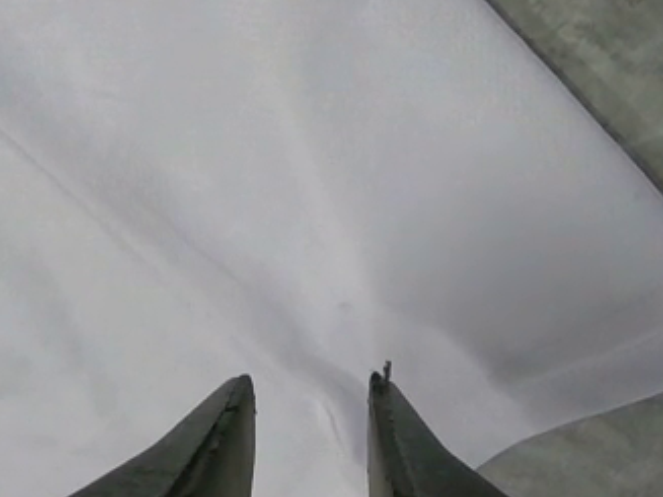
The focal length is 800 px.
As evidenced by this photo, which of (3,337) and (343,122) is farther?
(3,337)

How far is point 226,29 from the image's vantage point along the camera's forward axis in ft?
0.543

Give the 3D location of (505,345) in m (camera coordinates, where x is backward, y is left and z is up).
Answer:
(-0.185, -0.041, -0.023)

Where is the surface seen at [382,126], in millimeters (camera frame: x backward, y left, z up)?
(-168, -11, 25)

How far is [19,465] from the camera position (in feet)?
0.811

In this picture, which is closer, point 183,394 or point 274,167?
point 274,167

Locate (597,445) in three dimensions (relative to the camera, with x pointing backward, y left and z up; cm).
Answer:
(-19.7, -6.7, -5.0)

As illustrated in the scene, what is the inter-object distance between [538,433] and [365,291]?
0.191 feet

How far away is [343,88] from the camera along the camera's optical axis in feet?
0.544

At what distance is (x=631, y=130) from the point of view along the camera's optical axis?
0.158 metres

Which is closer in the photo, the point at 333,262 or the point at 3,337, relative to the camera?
the point at 333,262

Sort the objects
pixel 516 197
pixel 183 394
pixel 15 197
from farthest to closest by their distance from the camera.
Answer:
pixel 183 394
pixel 15 197
pixel 516 197

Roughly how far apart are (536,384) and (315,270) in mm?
59

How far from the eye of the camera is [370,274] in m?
0.185

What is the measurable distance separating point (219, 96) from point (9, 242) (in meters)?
0.073

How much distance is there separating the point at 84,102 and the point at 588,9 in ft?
0.355

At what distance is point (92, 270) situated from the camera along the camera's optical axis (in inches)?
7.99

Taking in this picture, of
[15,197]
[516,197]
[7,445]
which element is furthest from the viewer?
[7,445]

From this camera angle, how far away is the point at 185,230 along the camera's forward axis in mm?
191

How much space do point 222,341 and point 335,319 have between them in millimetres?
32

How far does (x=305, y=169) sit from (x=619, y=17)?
0.229 feet

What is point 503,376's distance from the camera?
0.190 meters

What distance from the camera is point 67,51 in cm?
17.5
